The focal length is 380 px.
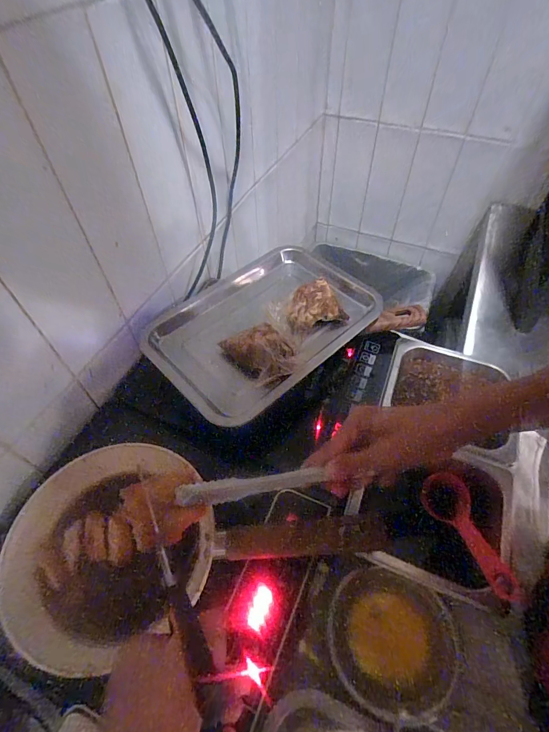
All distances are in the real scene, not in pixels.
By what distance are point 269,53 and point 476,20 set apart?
1.349 feet

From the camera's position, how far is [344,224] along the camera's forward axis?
113.0 centimetres

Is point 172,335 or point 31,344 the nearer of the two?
point 31,344

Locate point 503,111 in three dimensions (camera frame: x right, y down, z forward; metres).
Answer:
(0.474, -0.527, 0.779)

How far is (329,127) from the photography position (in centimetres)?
90.5

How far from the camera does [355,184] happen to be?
3.471 ft

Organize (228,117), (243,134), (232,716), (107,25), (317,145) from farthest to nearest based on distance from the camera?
(243,134) > (317,145) > (228,117) > (107,25) > (232,716)

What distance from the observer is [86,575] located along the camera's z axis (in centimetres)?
37.5

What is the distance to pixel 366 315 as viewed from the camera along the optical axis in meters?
0.535

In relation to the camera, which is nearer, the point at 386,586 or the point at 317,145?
the point at 386,586

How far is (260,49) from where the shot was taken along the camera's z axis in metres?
0.785

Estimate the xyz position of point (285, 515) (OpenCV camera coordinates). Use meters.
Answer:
(0.013, 0.170, 0.427)

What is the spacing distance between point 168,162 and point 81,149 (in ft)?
0.454

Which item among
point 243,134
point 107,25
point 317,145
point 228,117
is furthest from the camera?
point 243,134

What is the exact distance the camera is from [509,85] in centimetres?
74.9

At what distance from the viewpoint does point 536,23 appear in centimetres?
67.8

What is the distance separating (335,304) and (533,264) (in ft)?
1.603

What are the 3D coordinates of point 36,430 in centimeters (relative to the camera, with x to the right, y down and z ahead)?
(-27.3, 7.4, 43.0)

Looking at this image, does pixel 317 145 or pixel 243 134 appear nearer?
pixel 317 145

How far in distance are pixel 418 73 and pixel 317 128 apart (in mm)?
249

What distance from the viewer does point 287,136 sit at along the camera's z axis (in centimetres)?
119.0

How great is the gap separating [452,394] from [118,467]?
1.453ft

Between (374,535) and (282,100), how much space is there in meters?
1.143
